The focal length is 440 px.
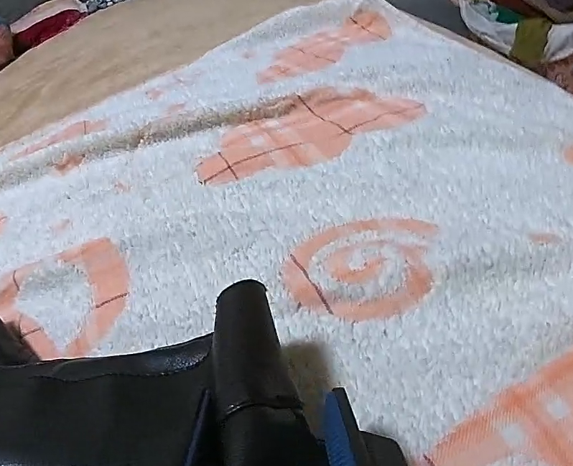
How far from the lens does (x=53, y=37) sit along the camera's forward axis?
115.1cm

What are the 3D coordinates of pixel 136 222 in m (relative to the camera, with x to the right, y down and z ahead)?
(-0.087, -0.008, 0.247)

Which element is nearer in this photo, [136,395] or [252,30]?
[136,395]

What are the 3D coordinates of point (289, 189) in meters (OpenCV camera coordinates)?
(0.002, -0.023, 0.232)

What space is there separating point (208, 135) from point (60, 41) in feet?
3.432

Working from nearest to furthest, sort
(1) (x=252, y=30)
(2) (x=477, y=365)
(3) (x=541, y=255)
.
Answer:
(2) (x=477, y=365)
(3) (x=541, y=255)
(1) (x=252, y=30)

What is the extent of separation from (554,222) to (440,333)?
0.263 ft

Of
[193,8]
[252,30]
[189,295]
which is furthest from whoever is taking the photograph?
[193,8]

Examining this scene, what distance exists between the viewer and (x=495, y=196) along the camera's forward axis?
19.1 cm

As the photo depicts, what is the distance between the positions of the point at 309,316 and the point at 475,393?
0.229 feet

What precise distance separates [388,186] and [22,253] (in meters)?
0.238

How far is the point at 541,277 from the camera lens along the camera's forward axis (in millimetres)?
152

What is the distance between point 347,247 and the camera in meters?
0.190

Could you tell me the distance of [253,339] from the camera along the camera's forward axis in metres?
0.130

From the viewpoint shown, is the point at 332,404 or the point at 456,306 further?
the point at 456,306

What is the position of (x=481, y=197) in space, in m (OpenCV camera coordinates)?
(0.091, -0.019, 0.193)

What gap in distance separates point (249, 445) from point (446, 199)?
0.149 metres

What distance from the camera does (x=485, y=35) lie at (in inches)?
40.37

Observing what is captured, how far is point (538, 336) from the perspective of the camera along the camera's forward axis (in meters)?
0.135

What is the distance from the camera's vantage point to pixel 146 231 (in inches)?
9.38

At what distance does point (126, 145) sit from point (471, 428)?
1.019 ft

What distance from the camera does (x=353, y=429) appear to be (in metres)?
0.095
